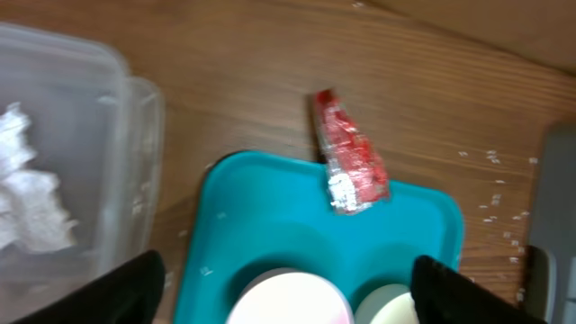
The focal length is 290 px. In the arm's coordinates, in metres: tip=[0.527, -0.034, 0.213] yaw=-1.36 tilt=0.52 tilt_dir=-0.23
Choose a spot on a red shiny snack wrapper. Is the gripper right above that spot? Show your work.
Red shiny snack wrapper: pixel (356, 172)
Going straight down, the gripper lands at: (238, 197)
Offset right in the picture ≈ 0.117 m
Offset up in the picture ≈ 0.028 m
Picture right, in the arm's axes = (cos(yaw), sin(yaw)) = (cos(-1.36), sin(-1.36)) = (0.209, -0.978)
Picture up, in the arm's axes = (-sin(yaw), cos(yaw)) = (0.978, 0.209)
Move = offset right × picture right + offset up × picture up = 0.117 × (0.209, -0.978) + 0.028 × (0.978, 0.209) = (0.052, -0.109) m
Goal = tip + move = (0.527, -0.034) + (0.052, -0.109) = (0.579, -0.143) m
Length of the move = √(0.052² + (-0.109)²) = 0.121 m
Lined up (within 0.02 m)? 0.121 ≥ 0.02, so no
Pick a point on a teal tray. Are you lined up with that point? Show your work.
Teal tray: pixel (271, 228)
Going straight down, the gripper lands at: (238, 197)
Offset right in the picture ≈ 0.035 m
Offset up in the picture ≈ -0.033 m
Picture right, in the arm's axes = (cos(yaw), sin(yaw)) = (cos(-1.36), sin(-1.36)) = (0.209, -0.978)
Picture up, in the arm's axes = (-sin(yaw), cos(yaw)) = (0.978, 0.209)
Move = offset right × picture right + offset up × picture up = 0.035 × (0.209, -0.978) + (-0.033) × (0.978, 0.209) = (-0.025, -0.041) m
Goal = tip + move = (0.527, -0.034) + (-0.025, -0.041) = (0.502, -0.075) m
Length of the move = √((-0.025)² + (-0.041)²) = 0.048 m
Lined up (within 0.02 m)? 0.048 ≥ 0.02, so no
